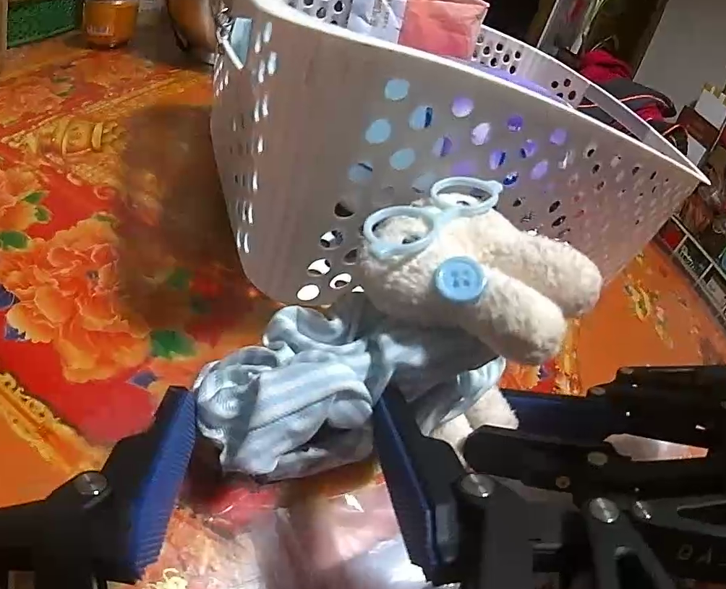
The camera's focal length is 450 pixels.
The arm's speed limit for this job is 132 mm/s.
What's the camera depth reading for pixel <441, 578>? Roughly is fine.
7 centimetres
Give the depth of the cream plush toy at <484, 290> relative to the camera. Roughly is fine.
11 centimetres
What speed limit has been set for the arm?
The arm's speed limit is 132 mm/s.
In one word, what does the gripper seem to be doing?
Grasping
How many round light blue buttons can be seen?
One button
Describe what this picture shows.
A black and blue gripper is around a cream plush toy with light blue glasses and striped clothes, next to a white basket with holes on a colorful floral tablecloth.
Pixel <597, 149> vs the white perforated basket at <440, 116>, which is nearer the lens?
The white perforated basket at <440, 116>
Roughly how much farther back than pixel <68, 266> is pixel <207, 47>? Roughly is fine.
19 centimetres
